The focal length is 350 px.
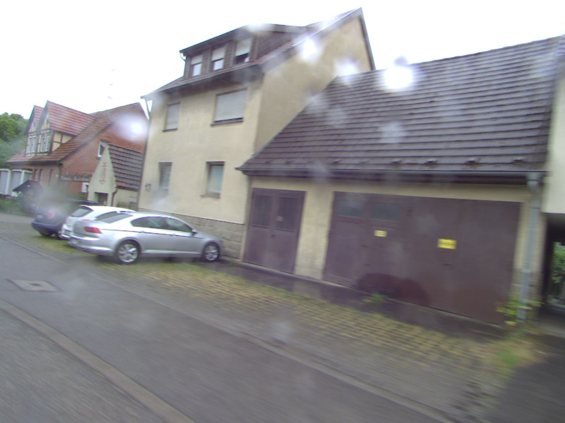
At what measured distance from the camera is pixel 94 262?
941 centimetres

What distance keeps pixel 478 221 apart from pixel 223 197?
8838 mm

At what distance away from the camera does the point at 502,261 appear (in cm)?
737

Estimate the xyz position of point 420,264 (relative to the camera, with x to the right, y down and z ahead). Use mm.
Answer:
(3369, 1260, 8434)

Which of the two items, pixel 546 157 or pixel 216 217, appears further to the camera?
pixel 216 217

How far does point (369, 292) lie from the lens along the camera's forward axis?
922 cm

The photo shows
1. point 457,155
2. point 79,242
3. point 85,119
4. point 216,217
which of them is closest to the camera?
point 457,155

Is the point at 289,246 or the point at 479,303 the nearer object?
the point at 479,303

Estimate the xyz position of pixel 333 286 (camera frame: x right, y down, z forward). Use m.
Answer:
(1.41, 1.98, 9.49)

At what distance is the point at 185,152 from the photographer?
15554 millimetres

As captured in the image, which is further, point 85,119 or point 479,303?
point 85,119

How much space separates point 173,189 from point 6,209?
59.9 feet

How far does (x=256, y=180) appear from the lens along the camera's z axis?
1251cm

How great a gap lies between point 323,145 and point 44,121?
96.5ft

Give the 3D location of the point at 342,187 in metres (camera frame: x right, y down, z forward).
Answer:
(1.73, -0.67, 10.15)

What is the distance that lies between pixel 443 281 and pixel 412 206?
1887mm

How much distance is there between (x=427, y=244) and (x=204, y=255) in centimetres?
680

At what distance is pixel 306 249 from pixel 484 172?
5.30 metres

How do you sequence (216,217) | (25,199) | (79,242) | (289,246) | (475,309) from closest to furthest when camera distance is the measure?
(475,309) < (79,242) < (289,246) < (216,217) < (25,199)

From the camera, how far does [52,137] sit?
2876cm

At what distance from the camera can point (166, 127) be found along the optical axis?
55.9ft

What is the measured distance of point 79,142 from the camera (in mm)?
27481

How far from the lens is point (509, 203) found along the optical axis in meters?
7.42
